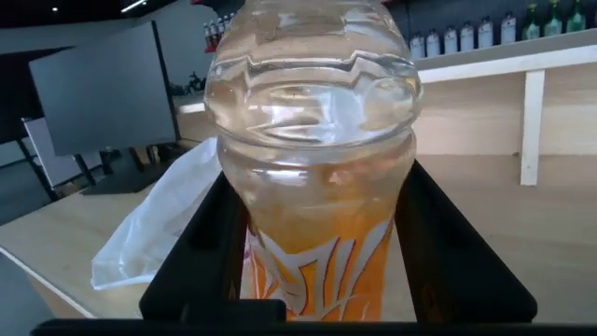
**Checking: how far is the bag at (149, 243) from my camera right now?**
I'd say 49.6 cm.

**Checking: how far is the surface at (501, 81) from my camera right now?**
I'd say 48.1 cm.

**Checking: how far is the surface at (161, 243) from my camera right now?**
I'd say 49.8 cm.

